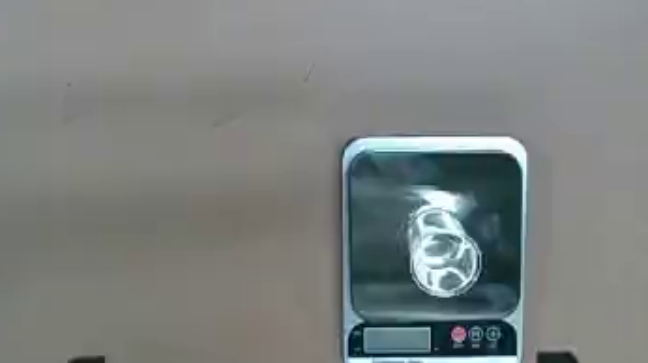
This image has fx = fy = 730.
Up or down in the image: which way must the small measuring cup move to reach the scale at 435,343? down
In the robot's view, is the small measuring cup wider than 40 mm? yep
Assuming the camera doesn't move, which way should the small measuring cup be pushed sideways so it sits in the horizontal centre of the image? left
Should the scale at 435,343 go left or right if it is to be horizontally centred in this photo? left
